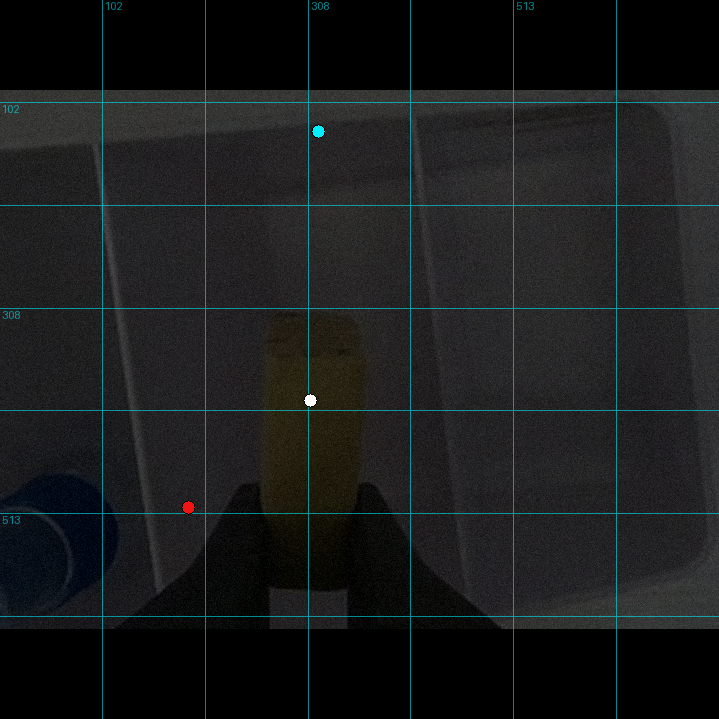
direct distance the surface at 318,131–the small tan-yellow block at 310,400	2.6 inches
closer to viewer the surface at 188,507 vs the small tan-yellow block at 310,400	the small tan-yellow block at 310,400
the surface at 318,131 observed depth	6.8 inches
